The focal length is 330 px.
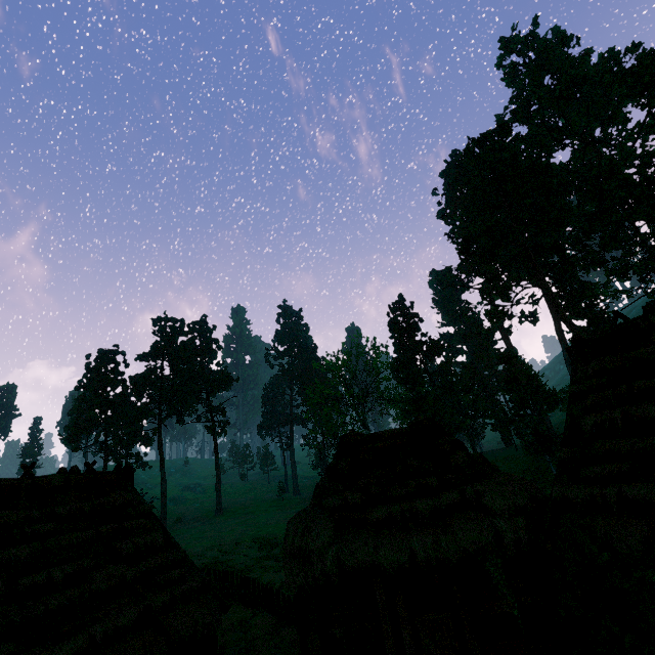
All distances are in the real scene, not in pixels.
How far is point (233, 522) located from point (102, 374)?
102 ft

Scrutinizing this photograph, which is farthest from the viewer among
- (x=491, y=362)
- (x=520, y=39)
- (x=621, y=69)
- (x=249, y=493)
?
(x=249, y=493)

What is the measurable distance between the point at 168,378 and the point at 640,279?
63574mm

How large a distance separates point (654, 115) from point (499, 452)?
4336 centimetres

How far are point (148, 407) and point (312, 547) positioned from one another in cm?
5942

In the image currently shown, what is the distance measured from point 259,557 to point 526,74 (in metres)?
70.9

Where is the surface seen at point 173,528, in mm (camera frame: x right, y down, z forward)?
(-24074, 31432, 51188)

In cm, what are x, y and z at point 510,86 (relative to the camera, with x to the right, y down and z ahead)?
(3077, -4059, 5516)

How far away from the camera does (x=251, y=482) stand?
79062mm

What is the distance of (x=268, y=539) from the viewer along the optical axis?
3247 centimetres

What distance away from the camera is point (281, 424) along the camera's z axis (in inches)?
2753

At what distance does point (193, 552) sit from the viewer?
104ft

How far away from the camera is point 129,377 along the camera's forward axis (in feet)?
171

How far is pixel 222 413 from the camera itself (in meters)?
57.9

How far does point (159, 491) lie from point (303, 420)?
136ft

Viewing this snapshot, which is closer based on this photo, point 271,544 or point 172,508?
point 271,544

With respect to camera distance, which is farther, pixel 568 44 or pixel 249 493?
pixel 249 493

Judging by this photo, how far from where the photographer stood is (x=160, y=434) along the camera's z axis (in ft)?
174

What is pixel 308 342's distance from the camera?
79.3 meters

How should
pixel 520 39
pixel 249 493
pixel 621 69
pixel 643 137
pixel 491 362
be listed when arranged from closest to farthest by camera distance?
pixel 621 69 < pixel 643 137 < pixel 520 39 < pixel 491 362 < pixel 249 493

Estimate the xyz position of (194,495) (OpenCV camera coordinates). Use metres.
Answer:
(-30.00, 38.10, 74.12)

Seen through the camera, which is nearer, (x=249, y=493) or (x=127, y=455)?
(x=127, y=455)

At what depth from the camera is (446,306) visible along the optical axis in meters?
71.9
